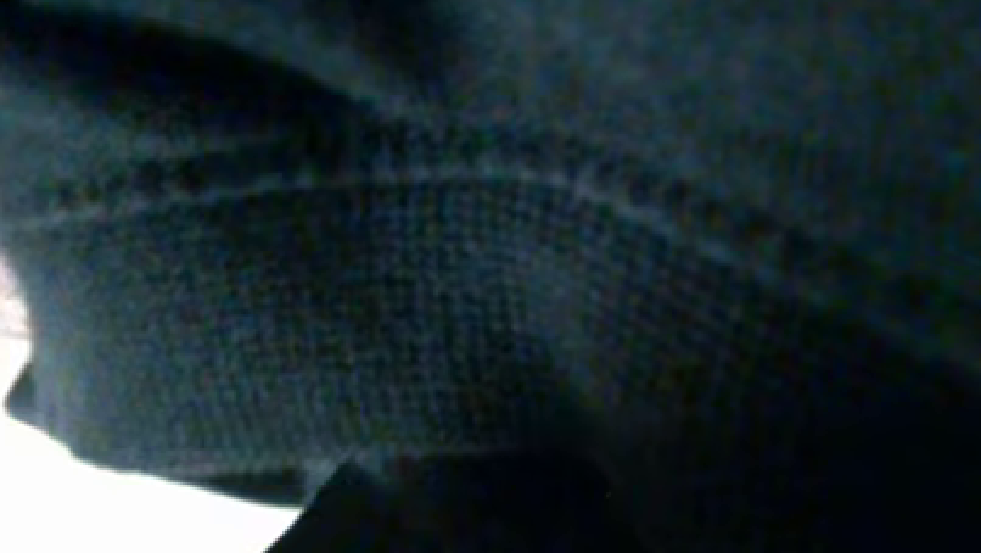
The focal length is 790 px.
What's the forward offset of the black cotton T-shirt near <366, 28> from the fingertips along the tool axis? Around 23 mm forward.
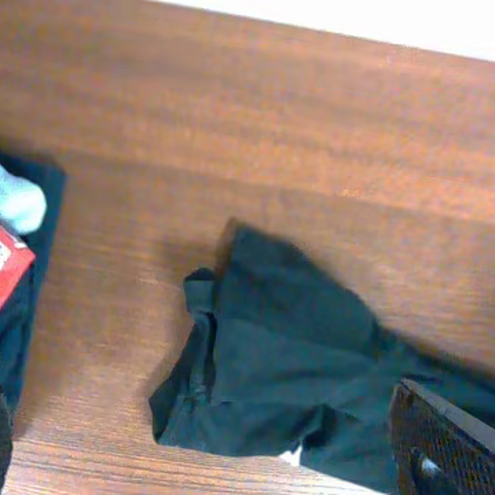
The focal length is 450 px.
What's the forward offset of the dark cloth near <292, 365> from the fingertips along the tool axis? Around 196 mm forward.
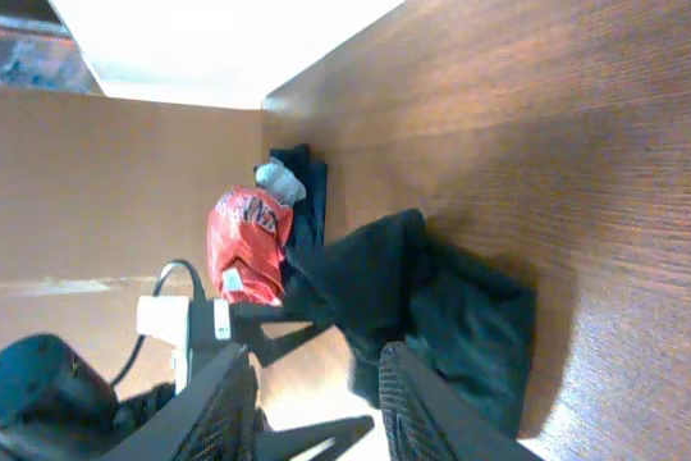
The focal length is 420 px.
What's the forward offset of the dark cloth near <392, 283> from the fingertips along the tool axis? Around 246 mm forward.
